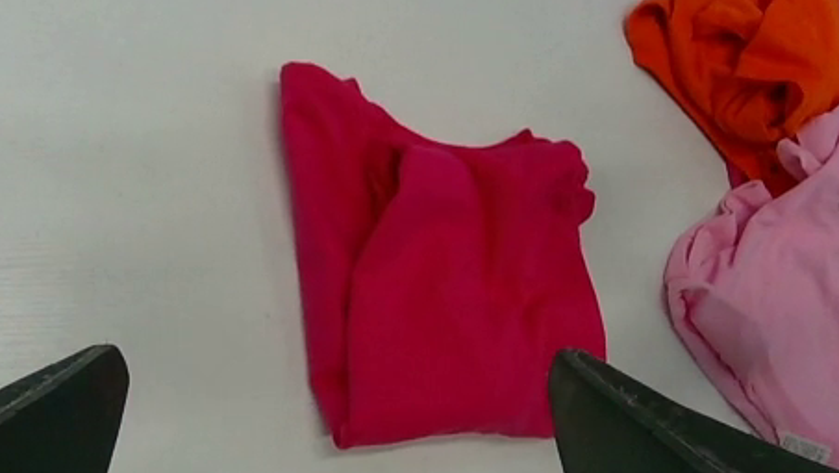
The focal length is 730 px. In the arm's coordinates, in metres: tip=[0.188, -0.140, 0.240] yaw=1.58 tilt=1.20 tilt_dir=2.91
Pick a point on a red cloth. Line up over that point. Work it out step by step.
Red cloth: pixel (447, 286)
Going straight down, the gripper lands at: (99, 418)
Gap right in the picture ≈ 0.186 m
Gap up in the picture ≈ 0.082 m
Picture right, in the arm's axes = (cos(yaw), sin(yaw)) = (cos(1.58), sin(1.58)) = (-0.009, 1.000)
Picture up, in the arm's axes = (-sin(yaw), cos(yaw)) = (-1.000, -0.009)
Move = gap right × picture right + gap up × picture up = 0.186 × (-0.009, 1.000) + 0.082 × (-1.000, -0.009) = (-0.084, 0.185) m
Target = tip + move = (0.188, -0.140) + (-0.084, 0.185) = (0.104, 0.045) m
Length of the move = √((-0.084)² + 0.185²) = 0.203 m
Lined up already (within 0.02 m)? 0.203 ≥ 0.02, so no
